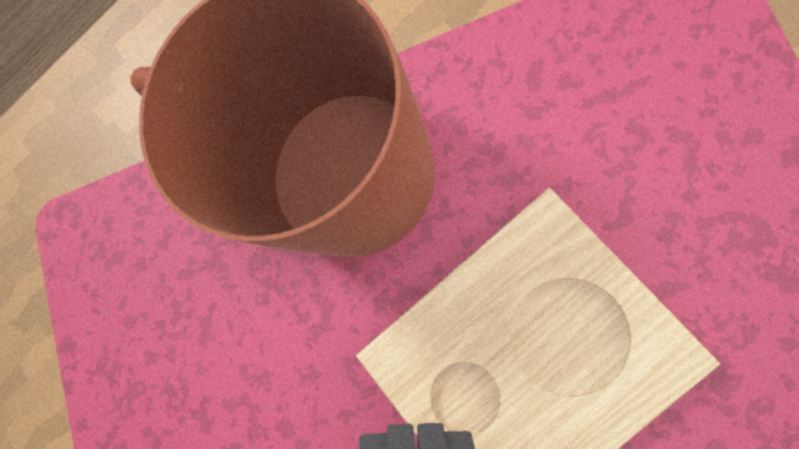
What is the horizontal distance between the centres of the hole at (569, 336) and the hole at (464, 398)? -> 5 centimetres.
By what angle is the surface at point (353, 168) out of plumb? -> 90°.
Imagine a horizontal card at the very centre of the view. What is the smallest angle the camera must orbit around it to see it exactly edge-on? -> 73°.
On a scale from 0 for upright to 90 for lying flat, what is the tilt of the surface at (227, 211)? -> 4°.
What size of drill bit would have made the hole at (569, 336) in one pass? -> 5 centimetres.
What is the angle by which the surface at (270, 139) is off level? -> 85°.
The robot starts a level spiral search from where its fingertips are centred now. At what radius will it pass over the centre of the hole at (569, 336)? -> 5 centimetres.
